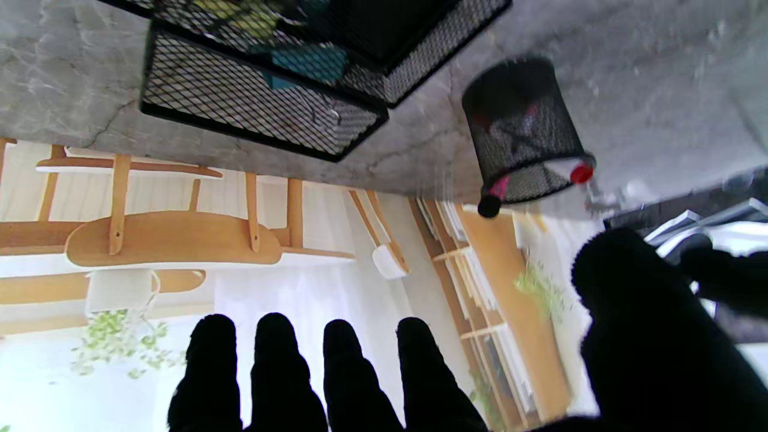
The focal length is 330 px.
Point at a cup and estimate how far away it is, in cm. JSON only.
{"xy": [522, 141], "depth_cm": 26.4}
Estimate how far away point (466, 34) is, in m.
0.240
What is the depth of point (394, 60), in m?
0.254
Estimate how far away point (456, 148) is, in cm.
39.8
